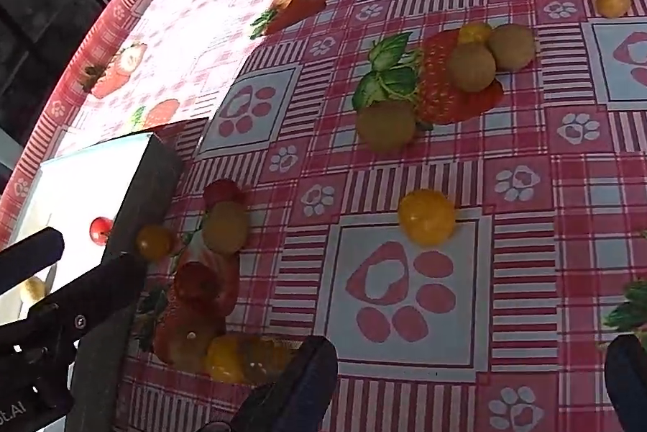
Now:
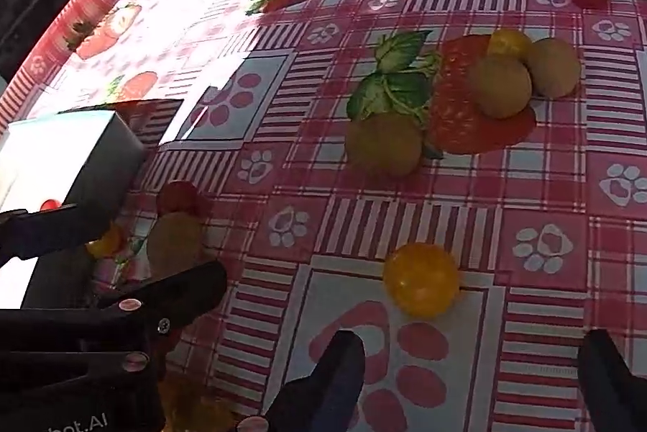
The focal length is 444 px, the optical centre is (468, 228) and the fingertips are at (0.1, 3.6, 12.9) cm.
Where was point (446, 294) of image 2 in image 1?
[446, 227]
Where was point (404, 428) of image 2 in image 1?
[426, 332]
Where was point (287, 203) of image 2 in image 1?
[314, 182]
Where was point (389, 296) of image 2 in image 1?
[405, 235]
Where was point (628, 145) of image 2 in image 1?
[578, 97]
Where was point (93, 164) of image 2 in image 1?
[139, 180]
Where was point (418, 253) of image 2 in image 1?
[422, 198]
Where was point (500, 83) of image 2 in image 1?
[471, 66]
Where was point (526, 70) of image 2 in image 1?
[490, 53]
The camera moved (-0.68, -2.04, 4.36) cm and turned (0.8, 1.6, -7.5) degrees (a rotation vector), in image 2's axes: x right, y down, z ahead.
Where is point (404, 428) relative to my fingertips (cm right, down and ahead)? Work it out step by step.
In image 1: (426, 332)
Lens distortion: too large to triangulate
Depth by eye ~ 12.2 cm
Right of the camera ~ -1.9 cm
Down from the camera ~ 6.0 cm
From the fingertips = (right, down, depth) - fingertips = (-1.9, 6.0, 12.2) - (0.1, 3.6, 12.9) = (-2.0, 2.4, -0.7) cm
If I closed now, would that point be between the fingertips? no
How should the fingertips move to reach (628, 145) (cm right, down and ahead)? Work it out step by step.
In image 1: (578, 97)
Lens distortion: small
Corrected for the turn = (578, 97) rotated by (-0.8, -1.6, 7.5) degrees = (580, 119)
Disparity in x = 580 - 628 = -48 px
Pixels from centre = 580 - 468 = 112 px
Depth = (focal length * move right - pixels from centre * move ahead) / disparity = (444 * (-0.68) - 112 * 4.36) / (-48) = (-301.92 - 488.32) / (-48) = -790.24 / (-48) = 16.5 cm
Right of the camera ~ 6.3 cm
Down from the camera ~ -3.3 cm
From the fingertips = (right, down, depth) - fingertips = (6.3, -3.3, 16.5) - (0.1, 3.6, 12.9) = (6.2, -6.9, 3.6) cm
If I closed now, would that point be between the fingertips? no
